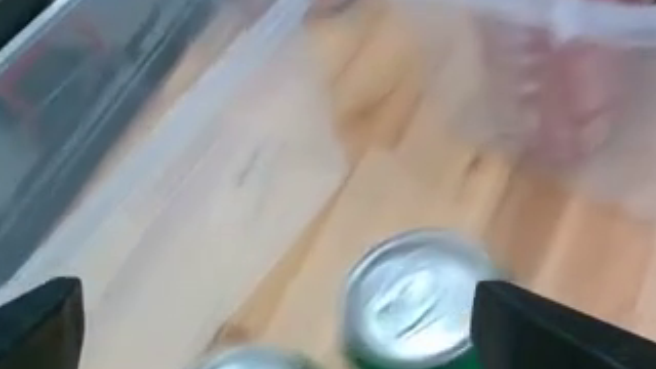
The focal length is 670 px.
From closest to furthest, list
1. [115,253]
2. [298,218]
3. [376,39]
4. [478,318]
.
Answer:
1. [478,318]
2. [115,253]
3. [298,218]
4. [376,39]

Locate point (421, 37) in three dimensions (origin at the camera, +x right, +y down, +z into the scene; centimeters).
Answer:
(5.0, -8.2, 38.6)

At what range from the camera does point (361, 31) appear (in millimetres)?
542

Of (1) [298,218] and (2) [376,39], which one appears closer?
(1) [298,218]

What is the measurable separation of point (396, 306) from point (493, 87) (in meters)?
0.176

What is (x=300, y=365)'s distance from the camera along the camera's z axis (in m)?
0.240

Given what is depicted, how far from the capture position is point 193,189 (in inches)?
12.95

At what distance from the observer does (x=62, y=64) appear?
0.434m

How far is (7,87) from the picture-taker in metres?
0.405

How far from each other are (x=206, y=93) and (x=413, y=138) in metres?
0.183

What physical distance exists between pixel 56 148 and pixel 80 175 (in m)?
0.046

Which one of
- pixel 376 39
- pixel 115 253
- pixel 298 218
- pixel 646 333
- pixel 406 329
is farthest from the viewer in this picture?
pixel 376 39

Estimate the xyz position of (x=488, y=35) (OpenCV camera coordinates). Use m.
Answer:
(0.075, -0.071, 0.336)

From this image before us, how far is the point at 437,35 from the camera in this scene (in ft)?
1.215

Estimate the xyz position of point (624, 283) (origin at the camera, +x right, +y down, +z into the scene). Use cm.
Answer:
(14.2, 4.9, 35.0)

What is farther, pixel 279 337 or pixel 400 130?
pixel 400 130

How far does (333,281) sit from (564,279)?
0.124 m

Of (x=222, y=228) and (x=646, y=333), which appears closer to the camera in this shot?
(x=646, y=333)

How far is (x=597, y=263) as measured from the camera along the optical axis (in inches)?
14.20

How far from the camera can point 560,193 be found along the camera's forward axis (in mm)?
394

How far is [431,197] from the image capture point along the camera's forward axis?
0.418m

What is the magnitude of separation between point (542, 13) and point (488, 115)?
0.131 meters
